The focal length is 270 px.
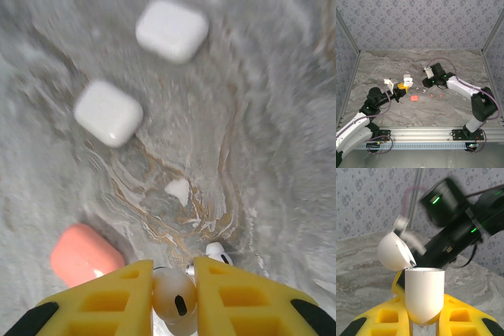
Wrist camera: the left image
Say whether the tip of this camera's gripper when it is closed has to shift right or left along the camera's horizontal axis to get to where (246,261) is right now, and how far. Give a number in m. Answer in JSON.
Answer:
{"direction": "right", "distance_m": 0.052}

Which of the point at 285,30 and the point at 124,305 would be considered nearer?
the point at 124,305

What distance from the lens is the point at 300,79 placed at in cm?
20.1

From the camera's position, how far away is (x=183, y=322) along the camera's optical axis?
0.084 metres

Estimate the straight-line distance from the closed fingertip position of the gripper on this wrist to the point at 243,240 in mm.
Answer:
111

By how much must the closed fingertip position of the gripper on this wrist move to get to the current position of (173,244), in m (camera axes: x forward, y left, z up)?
(0.112, -0.002, -0.022)

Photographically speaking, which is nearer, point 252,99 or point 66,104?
point 252,99

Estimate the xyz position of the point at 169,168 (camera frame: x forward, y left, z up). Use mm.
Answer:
(219, -1, 0)

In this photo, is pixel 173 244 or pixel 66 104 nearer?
pixel 173 244

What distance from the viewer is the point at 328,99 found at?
192 millimetres

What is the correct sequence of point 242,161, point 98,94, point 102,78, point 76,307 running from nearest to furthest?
1. point 76,307
2. point 242,161
3. point 98,94
4. point 102,78

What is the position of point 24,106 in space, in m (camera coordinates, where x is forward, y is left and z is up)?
(0.279, 0.146, 0.062)

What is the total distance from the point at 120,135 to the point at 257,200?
117mm

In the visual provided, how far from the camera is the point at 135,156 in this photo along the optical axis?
23.0cm

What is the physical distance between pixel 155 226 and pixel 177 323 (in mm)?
130

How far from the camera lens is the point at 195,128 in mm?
219

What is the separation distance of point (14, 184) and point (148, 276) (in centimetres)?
23.4

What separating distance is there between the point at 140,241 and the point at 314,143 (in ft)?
0.482

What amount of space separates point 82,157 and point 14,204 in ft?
0.272

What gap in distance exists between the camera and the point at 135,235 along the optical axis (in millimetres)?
216

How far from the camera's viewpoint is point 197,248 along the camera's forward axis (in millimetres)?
200

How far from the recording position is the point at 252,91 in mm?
210

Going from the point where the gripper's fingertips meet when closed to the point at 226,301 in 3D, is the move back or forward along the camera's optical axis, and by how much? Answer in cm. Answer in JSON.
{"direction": "back", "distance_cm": 2.2}

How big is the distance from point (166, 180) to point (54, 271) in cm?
11.1

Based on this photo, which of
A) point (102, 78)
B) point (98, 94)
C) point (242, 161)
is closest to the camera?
point (242, 161)

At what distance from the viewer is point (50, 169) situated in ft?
0.832

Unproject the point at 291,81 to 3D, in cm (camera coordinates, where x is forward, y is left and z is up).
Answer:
(20.2, -9.3, 6.5)
